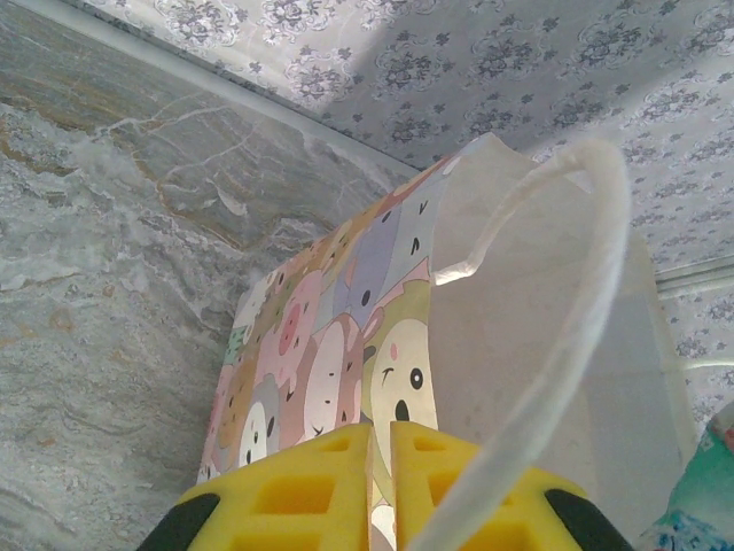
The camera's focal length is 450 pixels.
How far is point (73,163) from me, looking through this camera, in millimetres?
Its depth is about 322 mm.
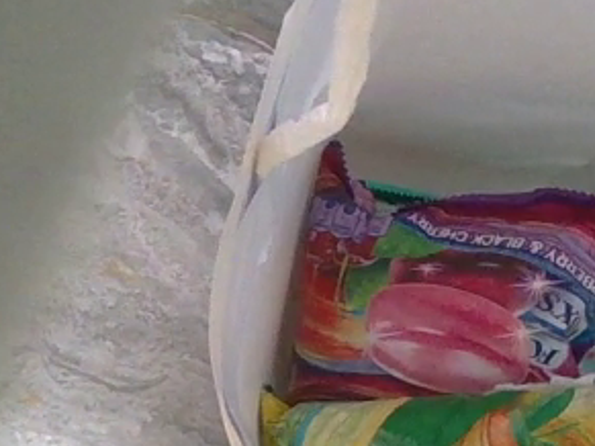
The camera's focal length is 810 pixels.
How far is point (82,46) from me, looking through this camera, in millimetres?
Its depth is about 363 mm.
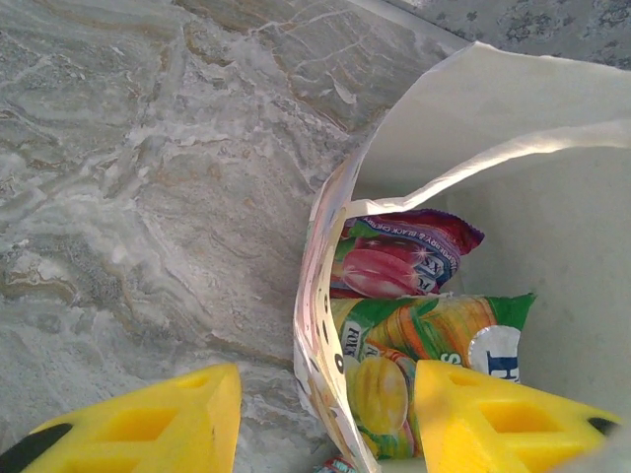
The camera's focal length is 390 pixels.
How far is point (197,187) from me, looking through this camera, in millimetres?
Its depth is about 352 mm.
